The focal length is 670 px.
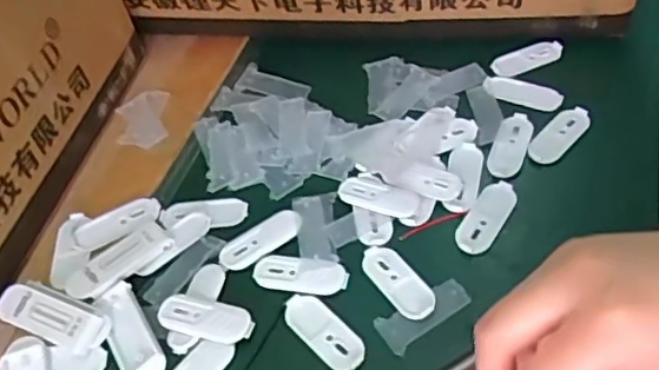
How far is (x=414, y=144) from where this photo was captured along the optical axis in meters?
0.400

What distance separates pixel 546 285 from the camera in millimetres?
243

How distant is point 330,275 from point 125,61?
0.218 meters

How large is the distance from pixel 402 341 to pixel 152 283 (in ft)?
0.455

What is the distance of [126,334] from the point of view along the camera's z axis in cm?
34.6

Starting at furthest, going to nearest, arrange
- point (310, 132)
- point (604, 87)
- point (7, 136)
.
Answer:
1. point (604, 87)
2. point (310, 132)
3. point (7, 136)

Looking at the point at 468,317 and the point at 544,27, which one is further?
the point at 544,27

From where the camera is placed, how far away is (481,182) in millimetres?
379

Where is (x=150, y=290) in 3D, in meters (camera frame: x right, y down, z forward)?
(-0.095, 0.056, 0.365)

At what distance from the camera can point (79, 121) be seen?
41.5 centimetres

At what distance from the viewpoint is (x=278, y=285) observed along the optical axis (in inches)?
13.94

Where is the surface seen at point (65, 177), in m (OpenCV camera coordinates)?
(-0.155, -0.005, 0.408)

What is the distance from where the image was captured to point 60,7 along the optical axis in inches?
15.24

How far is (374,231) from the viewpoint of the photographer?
36.8 centimetres

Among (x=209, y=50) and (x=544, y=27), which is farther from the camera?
(x=209, y=50)

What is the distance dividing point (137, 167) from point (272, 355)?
15.9 centimetres

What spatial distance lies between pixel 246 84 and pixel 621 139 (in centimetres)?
27.0

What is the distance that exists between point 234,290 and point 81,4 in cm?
19.8

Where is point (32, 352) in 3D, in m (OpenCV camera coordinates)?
(-0.144, 0.081, 0.339)

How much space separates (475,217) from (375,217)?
0.055 m

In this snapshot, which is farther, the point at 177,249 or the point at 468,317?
the point at 177,249

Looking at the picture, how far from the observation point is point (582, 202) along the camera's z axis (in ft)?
1.575

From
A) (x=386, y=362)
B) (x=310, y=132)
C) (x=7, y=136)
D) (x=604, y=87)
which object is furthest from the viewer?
(x=604, y=87)
